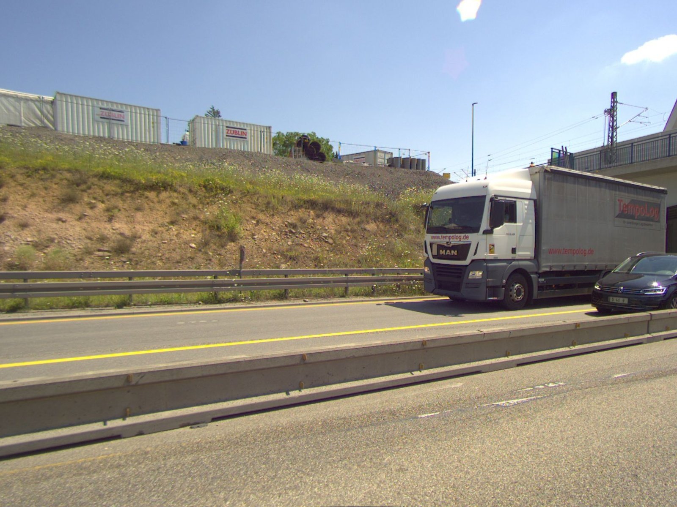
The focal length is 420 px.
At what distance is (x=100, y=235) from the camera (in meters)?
15.0

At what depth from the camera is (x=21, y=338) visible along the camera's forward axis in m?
6.93

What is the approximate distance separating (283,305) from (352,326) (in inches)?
128

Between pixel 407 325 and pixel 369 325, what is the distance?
80 cm

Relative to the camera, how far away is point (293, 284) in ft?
39.6

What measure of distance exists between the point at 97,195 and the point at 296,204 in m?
7.91

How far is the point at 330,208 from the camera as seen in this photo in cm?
2032

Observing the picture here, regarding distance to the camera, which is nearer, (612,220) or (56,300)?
(56,300)

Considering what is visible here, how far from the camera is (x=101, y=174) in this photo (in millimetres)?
17232

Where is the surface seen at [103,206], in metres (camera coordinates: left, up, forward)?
(8.71, 1.67, 16.02)

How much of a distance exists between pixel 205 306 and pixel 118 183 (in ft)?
30.9

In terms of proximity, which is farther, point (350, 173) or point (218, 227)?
point (350, 173)

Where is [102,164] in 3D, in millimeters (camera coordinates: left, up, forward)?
(9403, 3408, 17240)

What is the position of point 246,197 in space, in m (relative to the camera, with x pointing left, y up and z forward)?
(4.10, 2.42, 18.93)

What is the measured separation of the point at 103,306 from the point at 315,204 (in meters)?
11.8

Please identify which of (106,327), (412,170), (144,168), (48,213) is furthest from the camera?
(412,170)

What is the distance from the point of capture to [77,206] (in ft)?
51.3

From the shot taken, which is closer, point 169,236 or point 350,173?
point 169,236

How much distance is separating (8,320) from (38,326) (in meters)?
0.96

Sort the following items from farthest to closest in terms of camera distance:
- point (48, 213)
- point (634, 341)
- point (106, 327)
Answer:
1. point (48, 213)
2. point (106, 327)
3. point (634, 341)

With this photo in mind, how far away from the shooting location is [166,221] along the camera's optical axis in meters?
16.5

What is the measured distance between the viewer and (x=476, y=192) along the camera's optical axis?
445 inches

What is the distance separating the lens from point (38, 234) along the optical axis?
13.9m
